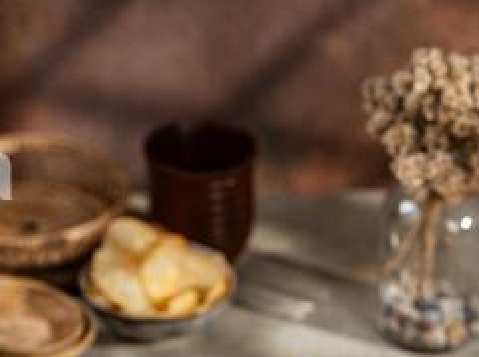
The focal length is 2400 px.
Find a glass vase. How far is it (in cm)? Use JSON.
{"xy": [434, 268], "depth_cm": 165.2}
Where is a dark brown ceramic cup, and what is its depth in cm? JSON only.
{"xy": [203, 183], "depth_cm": 169.5}
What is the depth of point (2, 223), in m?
1.762
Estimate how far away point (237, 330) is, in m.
1.696
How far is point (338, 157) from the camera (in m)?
1.876
